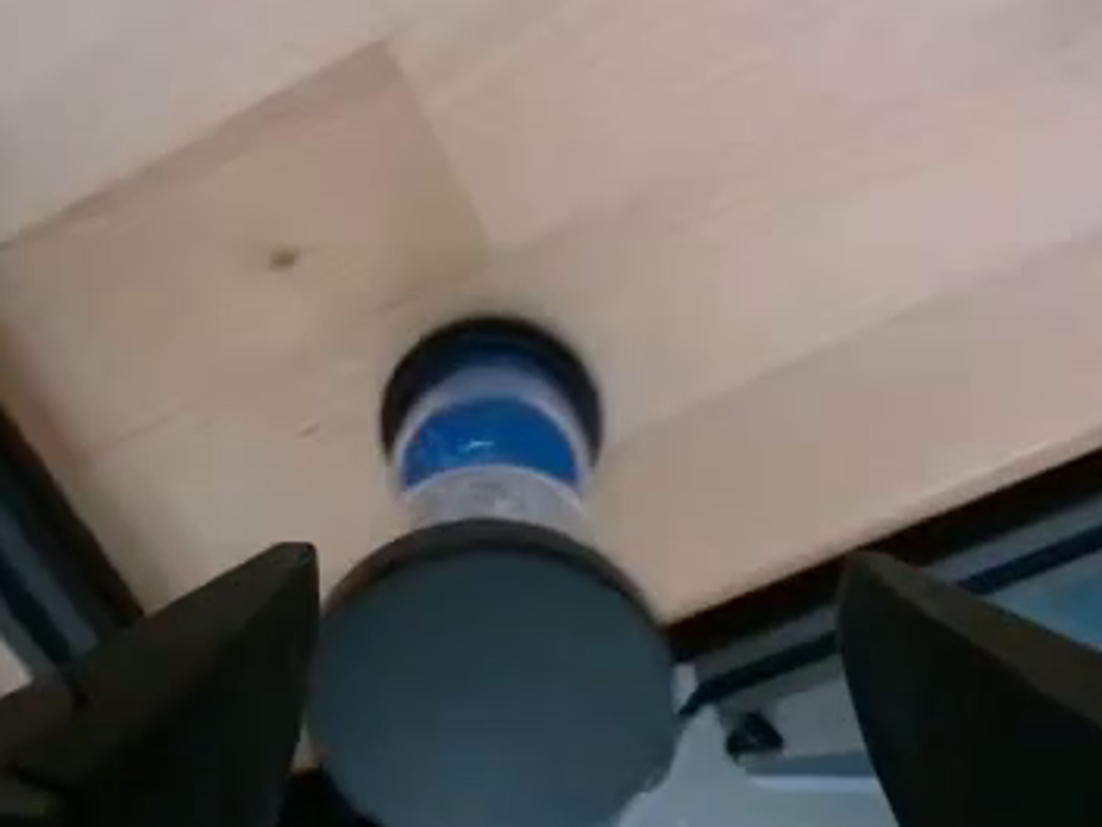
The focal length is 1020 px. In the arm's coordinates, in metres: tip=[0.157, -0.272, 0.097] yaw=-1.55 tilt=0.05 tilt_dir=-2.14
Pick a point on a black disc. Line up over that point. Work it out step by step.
Black disc: at (493, 722)
Where the gripper would land: (560, 541)
Offset right in the picture: about -0.008 m
Offset up in the picture: about -0.025 m
Picture right, in the arm's axes = (cos(yaw), sin(yaw)) = (cos(-1.55), sin(-1.55)) = (0.021, -1.000)
Picture up, in the arm's axes = (-sin(yaw), cos(yaw)) = (1.000, 0.021)
Move = offset right * picture right + offset up * picture up = -0.008 * (0.021, -1.000) + (-0.025) * (1.000, 0.021) = (-0.025, 0.007) m
Target = tip + move = (0.157, -0.272) + (-0.025, 0.007) = (0.132, -0.265) m
Length of the move = sqrt((-0.025)^2 + 0.007^2) = 0.026 m
Lined up before the move (within 0.02 m)? 0.026 >= 0.02, so no
